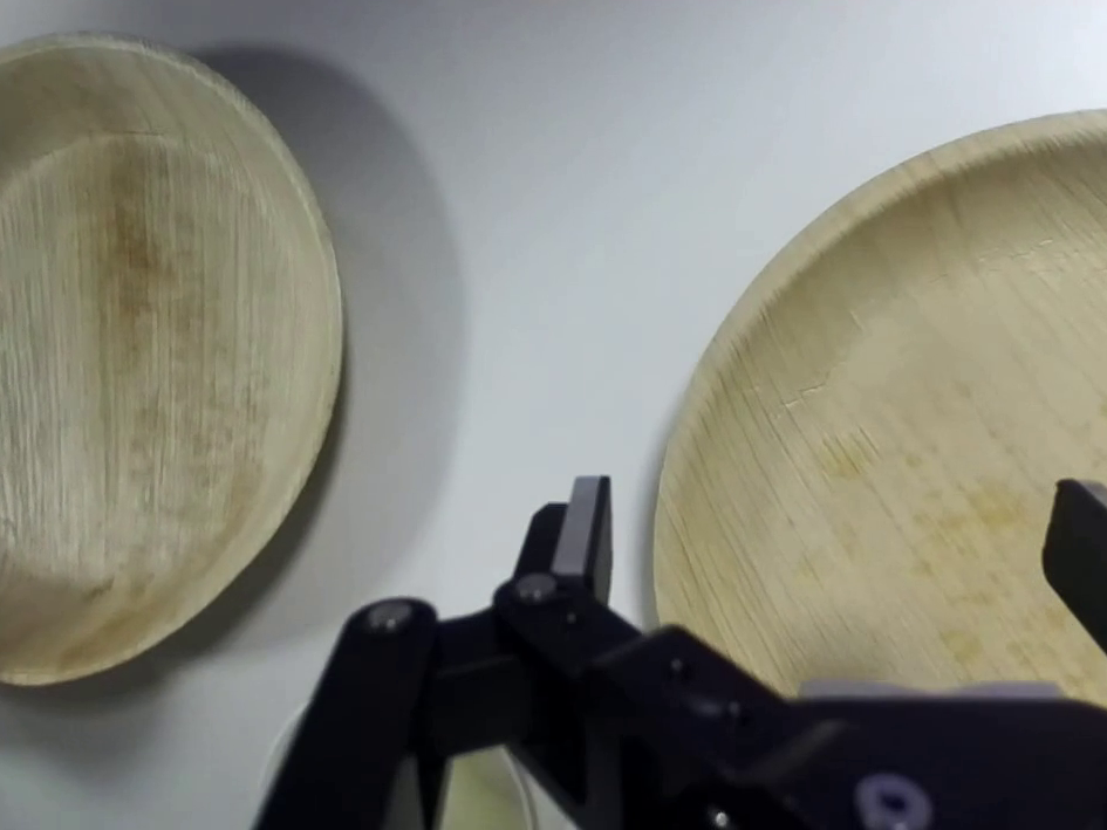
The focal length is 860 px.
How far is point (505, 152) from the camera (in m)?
0.309
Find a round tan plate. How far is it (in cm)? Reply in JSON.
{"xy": [135, 293], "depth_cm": 34.8}
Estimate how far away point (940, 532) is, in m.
0.261
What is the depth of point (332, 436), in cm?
32.0
